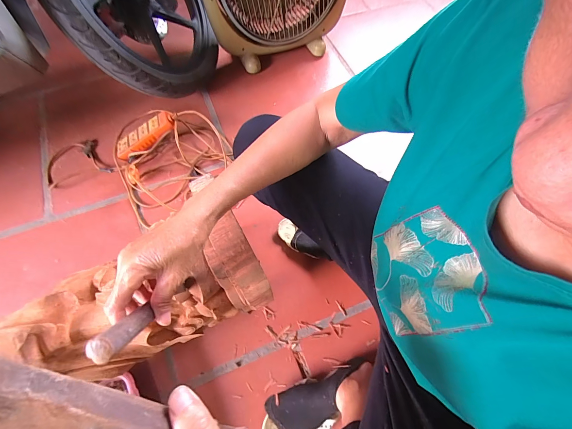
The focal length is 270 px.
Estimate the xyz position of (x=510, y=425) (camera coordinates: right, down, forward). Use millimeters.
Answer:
(172, 161, 209)

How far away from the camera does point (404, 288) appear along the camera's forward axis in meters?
0.32

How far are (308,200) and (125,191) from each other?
0.59 m

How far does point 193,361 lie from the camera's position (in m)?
0.61

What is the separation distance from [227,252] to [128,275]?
15.6cm

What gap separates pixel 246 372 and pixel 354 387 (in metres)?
0.23

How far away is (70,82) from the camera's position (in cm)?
88.0

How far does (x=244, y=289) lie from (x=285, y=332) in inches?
11.35

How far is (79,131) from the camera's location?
2.833ft

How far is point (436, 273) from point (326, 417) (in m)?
0.42

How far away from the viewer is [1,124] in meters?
0.80

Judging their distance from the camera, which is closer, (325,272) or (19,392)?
(19,392)

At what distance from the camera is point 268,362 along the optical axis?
602 millimetres

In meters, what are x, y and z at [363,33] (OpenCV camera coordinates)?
(0.356, -0.828, 1.252)

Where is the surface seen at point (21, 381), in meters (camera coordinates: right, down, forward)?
(-0.146, 0.092, 0.151)

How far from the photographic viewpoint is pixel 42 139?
2.781ft

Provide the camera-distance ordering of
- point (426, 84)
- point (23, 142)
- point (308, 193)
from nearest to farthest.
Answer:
point (426, 84) → point (308, 193) → point (23, 142)

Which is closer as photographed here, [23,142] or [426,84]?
[426,84]

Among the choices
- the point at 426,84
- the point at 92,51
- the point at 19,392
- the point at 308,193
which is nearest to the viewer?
the point at 19,392

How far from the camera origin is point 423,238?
281 millimetres

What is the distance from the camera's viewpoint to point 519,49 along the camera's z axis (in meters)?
0.19

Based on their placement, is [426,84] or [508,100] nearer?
[508,100]

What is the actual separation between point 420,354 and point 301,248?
1.293 feet
